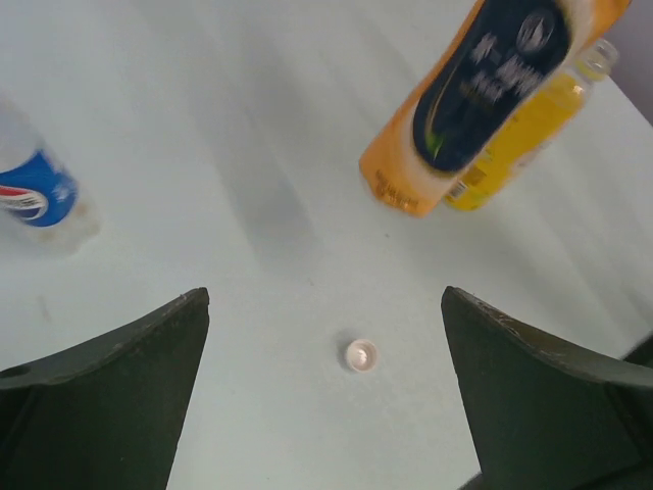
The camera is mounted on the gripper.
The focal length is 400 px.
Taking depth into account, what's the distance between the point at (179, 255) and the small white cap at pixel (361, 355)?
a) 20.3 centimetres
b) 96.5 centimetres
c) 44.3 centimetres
a)
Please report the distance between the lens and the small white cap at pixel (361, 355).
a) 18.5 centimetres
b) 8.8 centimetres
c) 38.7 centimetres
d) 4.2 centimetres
c)
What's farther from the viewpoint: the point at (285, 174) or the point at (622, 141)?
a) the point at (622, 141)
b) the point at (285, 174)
a)
